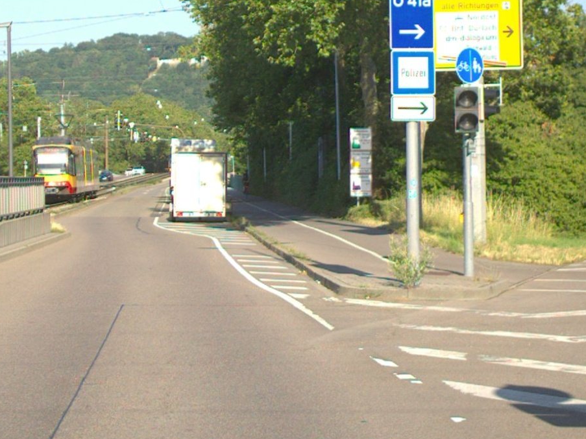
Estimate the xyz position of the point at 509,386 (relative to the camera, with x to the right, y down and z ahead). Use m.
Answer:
(1.77, 1.36, 18.29)

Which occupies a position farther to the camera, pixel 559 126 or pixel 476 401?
pixel 559 126

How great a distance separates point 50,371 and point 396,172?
182 ft

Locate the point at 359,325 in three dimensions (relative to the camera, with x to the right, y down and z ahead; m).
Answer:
(0.79, 1.25, 26.59)

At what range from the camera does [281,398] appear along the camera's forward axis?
17087mm

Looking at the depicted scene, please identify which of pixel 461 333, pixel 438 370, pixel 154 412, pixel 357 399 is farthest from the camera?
pixel 461 333

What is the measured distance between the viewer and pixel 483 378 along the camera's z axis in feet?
62.5

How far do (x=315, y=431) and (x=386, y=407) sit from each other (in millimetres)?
1574

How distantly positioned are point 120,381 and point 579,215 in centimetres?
5580

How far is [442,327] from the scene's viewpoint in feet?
85.9

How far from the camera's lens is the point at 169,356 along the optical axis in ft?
70.6

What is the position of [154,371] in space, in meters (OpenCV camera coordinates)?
(-1.23, 1.34, 19.76)

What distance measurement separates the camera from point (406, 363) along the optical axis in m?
20.6

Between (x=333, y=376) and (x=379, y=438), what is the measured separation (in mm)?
4758

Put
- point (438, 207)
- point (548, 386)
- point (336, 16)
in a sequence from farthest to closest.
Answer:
point (438, 207)
point (336, 16)
point (548, 386)

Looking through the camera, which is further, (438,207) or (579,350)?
(438,207)

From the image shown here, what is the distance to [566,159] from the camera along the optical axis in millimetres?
76568

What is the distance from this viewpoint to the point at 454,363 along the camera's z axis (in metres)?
20.8

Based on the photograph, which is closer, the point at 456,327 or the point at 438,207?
the point at 456,327

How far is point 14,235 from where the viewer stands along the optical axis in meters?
46.1

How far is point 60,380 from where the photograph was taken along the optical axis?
61.1 feet

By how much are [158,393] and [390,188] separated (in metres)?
56.5

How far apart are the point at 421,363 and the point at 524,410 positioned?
438 centimetres
